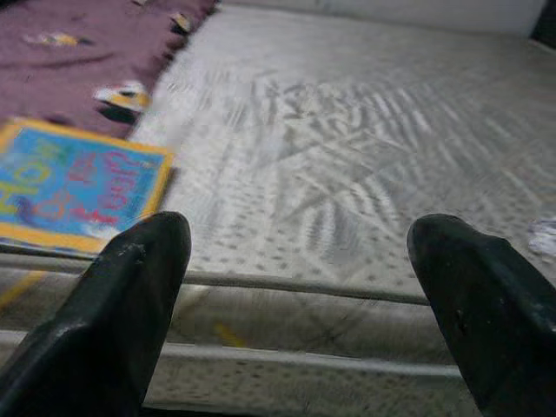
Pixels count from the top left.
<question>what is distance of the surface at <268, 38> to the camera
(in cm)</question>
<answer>97.5 centimeters.</answer>
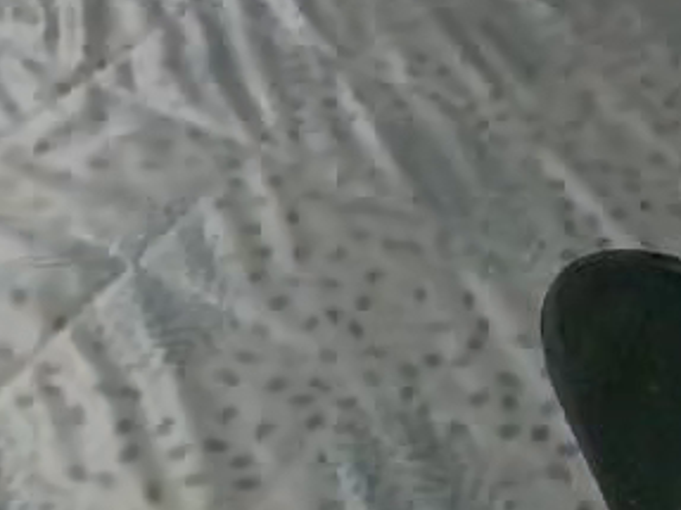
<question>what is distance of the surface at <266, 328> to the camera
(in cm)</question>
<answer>36.2 centimeters.</answer>
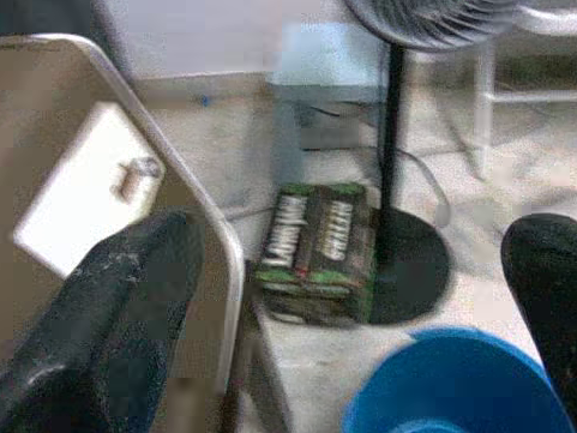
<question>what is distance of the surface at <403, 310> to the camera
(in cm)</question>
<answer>88.7 centimeters.</answer>
